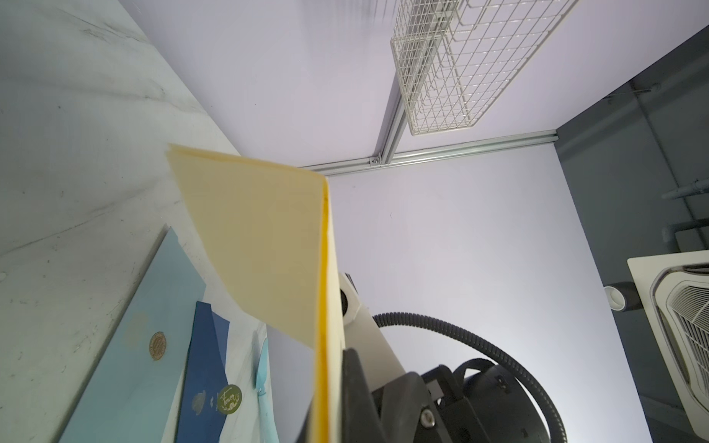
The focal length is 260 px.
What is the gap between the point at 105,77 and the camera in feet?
0.777

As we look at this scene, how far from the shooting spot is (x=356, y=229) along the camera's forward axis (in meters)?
0.770

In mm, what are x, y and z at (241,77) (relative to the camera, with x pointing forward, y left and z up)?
(420, 189, 224)

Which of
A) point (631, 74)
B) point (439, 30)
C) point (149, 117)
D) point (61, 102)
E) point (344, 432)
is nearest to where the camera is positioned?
point (344, 432)

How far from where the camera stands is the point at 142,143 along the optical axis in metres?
0.277

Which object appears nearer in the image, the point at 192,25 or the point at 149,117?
the point at 149,117

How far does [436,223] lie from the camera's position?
2.586 feet

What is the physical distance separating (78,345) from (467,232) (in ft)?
2.668

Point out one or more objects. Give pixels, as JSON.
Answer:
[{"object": "letter paper", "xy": [260, 237]}]

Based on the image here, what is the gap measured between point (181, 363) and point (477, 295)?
720mm

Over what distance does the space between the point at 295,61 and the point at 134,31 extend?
0.206m

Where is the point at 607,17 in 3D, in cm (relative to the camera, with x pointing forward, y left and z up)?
(45.7, -43.4, 32.9)

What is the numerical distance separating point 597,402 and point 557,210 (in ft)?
1.625

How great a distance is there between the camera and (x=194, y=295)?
1.112 ft

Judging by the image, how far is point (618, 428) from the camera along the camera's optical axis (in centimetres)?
71.1

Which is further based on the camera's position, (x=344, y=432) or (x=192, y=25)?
(x=192, y=25)

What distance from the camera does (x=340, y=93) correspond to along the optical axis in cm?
50.4

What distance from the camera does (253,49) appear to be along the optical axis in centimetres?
37.6
